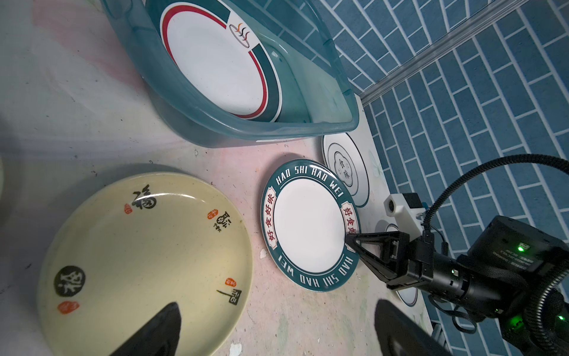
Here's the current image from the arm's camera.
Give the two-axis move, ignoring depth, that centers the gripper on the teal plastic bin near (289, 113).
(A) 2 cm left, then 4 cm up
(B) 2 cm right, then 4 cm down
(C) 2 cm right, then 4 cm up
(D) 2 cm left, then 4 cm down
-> (C) 2 cm right, then 4 cm up
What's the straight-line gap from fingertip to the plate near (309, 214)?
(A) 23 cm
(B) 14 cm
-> (A) 23 cm
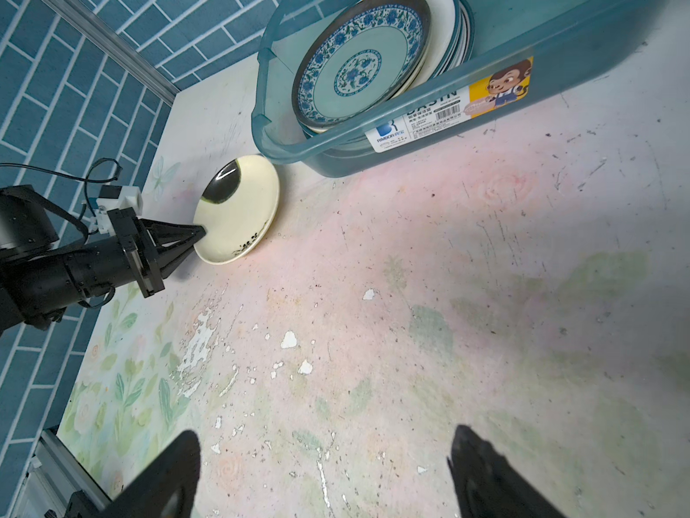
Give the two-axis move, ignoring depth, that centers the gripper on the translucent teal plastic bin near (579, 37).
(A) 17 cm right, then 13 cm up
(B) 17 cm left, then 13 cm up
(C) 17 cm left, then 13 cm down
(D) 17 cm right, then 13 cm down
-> (A) 17 cm right, then 13 cm up
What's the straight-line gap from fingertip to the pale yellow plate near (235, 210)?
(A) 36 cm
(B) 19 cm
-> (A) 36 cm
